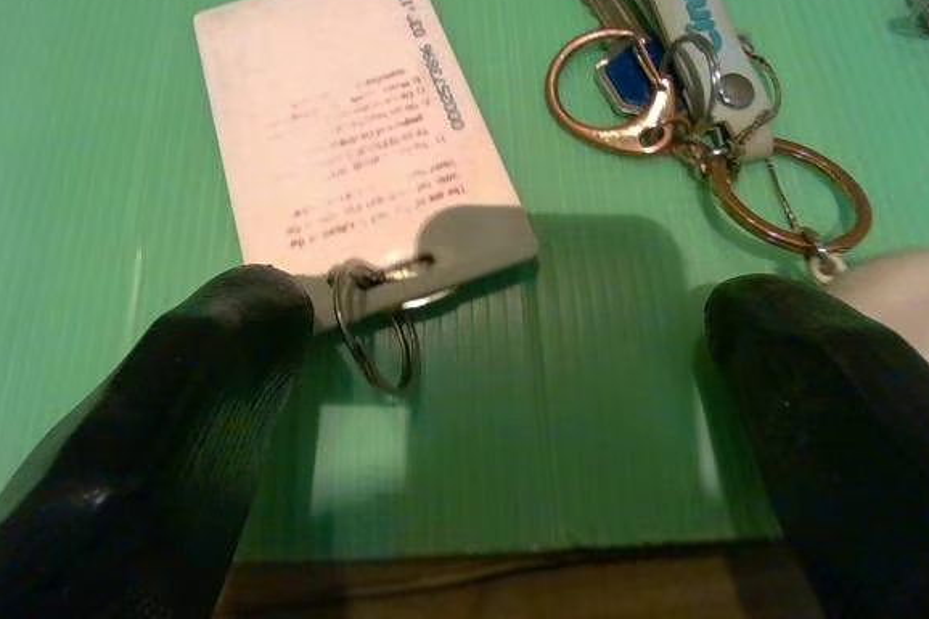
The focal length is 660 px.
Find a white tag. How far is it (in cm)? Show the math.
Location: (354, 135)
Opposite edges: (223, 159), (466, 86)
Apparent span = sqrt((466 - 223)^2 + (159 - 86)^2) = 254 px
Real span ≈ 4.5 cm
Distance = focal length * real span / apparent span = 660 * 4.5 / 254 = 11.7 cm
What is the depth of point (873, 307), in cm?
9.3
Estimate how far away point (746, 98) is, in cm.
10.8
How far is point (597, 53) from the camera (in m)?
0.129
